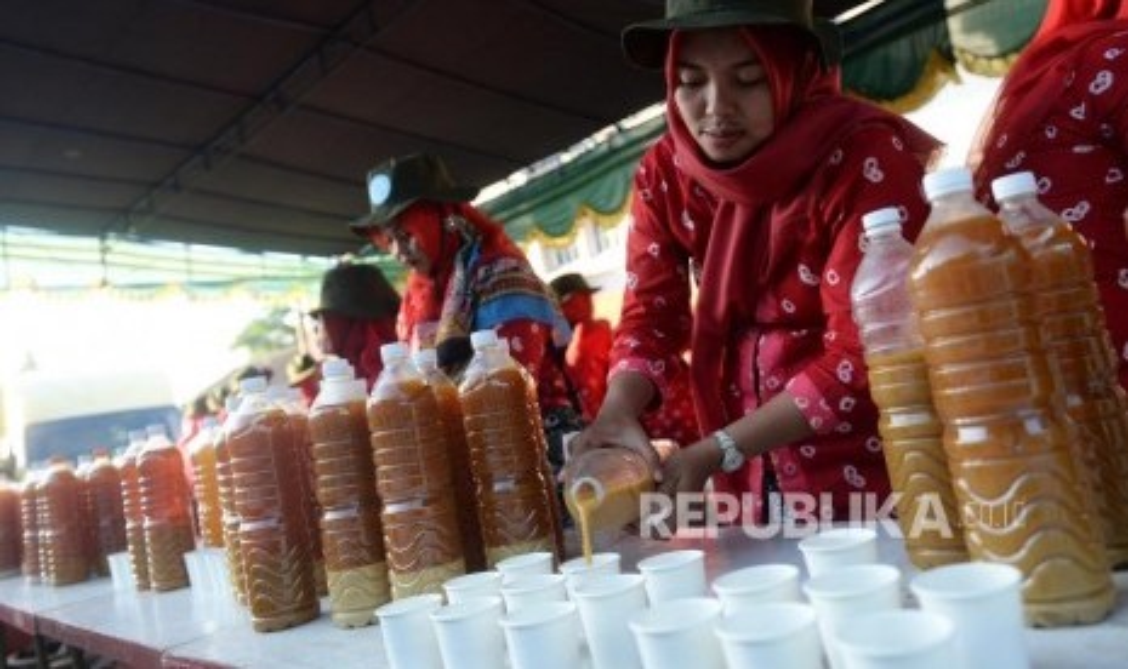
The distance of the plastic bottle at column 1003, row 410 from the red headscarf at column 762, row 187 is about 1.8 ft.
Comparing the red headscarf at column 762, row 187 and the plastic bottle at column 1003, row 410, the more distant object is the red headscarf.
The camera sees the small plastic cup at column 758, row 587 at a depth of 3.2 ft.
Depth-wise, of point column 464, row 316 and point column 990, row 328, the nearer is point column 990, row 328.
